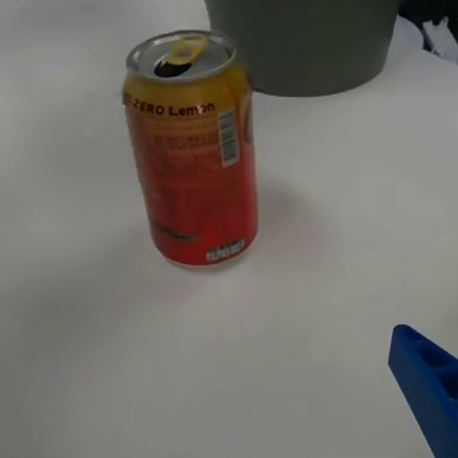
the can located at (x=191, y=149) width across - 6.0 cm
